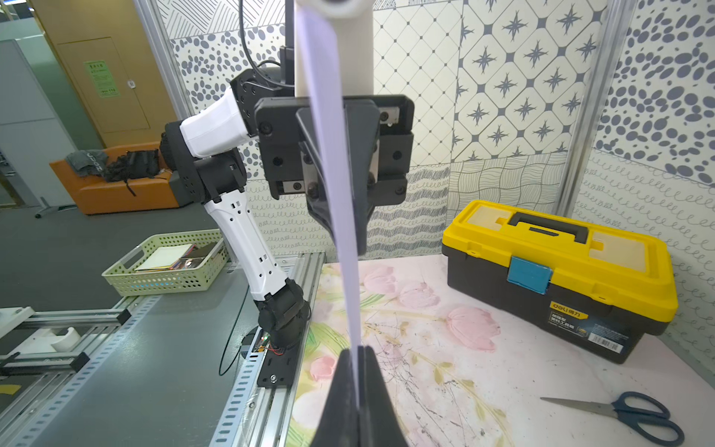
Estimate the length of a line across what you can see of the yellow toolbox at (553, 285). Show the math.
Real size ≈ 21.7 cm
Opposite edges: (536, 324), (582, 222)
Apparent size = √((582 - 536)² + (324 - 222)²) = 112 px
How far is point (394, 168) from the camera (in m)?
0.178
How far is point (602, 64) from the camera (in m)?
0.579
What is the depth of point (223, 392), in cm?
48.8
